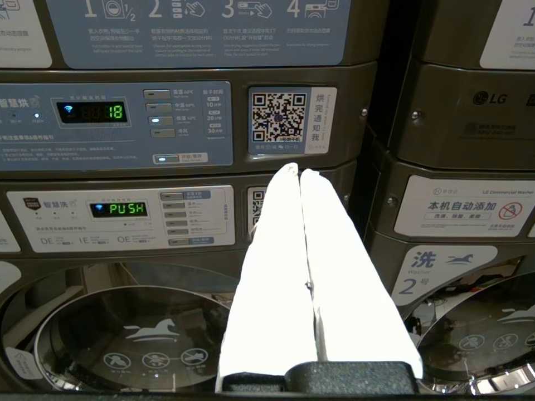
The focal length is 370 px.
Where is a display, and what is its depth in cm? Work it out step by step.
Location: (78, 112)
Edge pixels: (58, 112), (125, 112)
Apparent size = 125 − 58 = 67 px
Actual size ≈ 6.9 cm
Distance = focal length × actual size ÷ apparent size = 370 × 6.9 ÷ 67 = 38.1 cm
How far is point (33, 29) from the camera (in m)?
0.333
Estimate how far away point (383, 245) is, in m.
0.577
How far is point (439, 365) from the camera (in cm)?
79.3
